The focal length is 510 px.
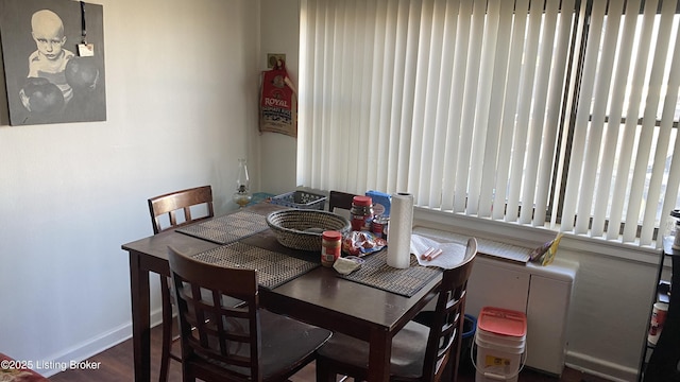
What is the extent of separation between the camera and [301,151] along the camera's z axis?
3434 mm

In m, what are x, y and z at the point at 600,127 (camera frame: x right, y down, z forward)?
(1.28, -0.31, 2.50)

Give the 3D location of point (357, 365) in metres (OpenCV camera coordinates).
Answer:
(0.06, 0.63, 1.83)

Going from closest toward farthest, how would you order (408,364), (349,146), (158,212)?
(408,364)
(158,212)
(349,146)

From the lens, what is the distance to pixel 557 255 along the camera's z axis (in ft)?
8.85

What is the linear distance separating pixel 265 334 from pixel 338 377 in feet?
3.03

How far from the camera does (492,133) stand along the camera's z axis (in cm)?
273

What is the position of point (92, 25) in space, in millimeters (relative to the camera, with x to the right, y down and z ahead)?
(-1178, -788, 2428)

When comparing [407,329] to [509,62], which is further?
[509,62]

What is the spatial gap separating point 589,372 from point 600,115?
1340 millimetres

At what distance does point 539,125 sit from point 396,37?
94 centimetres

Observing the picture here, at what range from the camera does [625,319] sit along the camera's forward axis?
2.58 meters

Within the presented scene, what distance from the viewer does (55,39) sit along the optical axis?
2.29 m

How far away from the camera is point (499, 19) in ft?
8.61

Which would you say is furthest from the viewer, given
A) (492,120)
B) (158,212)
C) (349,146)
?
(349,146)

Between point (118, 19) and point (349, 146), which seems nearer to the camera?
point (118, 19)

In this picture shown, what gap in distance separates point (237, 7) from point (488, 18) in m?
1.55

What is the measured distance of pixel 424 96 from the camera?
2916mm

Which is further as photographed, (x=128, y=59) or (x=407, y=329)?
(x=128, y=59)

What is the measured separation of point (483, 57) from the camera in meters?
2.70

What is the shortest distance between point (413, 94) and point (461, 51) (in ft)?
1.17

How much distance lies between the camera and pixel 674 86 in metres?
2.31

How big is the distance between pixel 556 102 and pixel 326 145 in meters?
1.41
